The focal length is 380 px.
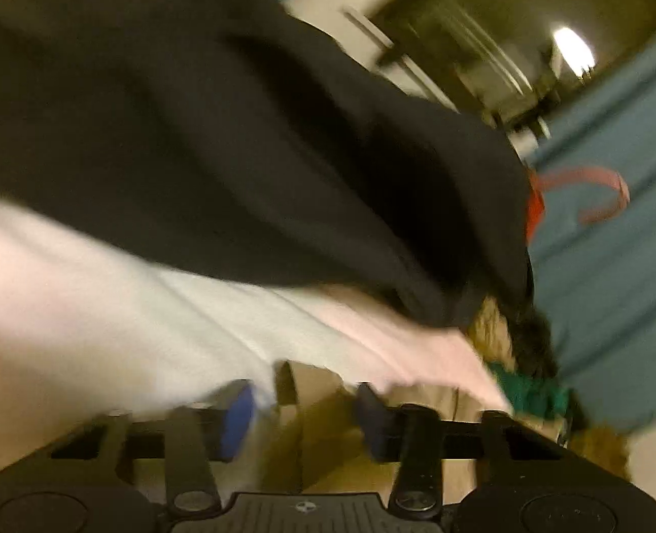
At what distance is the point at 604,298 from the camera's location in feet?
3.928

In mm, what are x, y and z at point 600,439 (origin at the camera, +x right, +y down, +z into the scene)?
(1166, 686, 1150)

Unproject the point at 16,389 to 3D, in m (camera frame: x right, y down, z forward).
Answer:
(-0.087, 0.032, 0.075)

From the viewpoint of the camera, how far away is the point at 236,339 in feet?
0.483

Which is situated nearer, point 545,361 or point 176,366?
point 176,366

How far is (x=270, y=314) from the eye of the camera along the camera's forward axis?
0.169 metres

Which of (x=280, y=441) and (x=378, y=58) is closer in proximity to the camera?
(x=280, y=441)

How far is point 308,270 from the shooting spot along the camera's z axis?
0.574ft

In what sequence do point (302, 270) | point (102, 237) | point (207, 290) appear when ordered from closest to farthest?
point (102, 237)
point (207, 290)
point (302, 270)

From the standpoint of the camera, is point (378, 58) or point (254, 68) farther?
point (378, 58)

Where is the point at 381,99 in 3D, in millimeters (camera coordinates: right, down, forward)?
(25, -76, 160)

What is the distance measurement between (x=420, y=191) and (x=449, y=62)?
1375 mm

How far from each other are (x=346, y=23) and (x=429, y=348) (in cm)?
130.5

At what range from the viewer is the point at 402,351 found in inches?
9.67

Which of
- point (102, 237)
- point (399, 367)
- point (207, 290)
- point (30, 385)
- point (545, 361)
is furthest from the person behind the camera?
point (545, 361)

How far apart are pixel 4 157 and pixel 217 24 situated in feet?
0.297

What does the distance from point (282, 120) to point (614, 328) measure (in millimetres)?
1656

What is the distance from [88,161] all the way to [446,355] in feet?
0.954

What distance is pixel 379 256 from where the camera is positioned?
19.4 cm

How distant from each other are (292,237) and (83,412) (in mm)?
107

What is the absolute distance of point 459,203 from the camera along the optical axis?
17.9 centimetres

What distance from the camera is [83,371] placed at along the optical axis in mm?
94

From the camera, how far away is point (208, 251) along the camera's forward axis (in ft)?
0.466
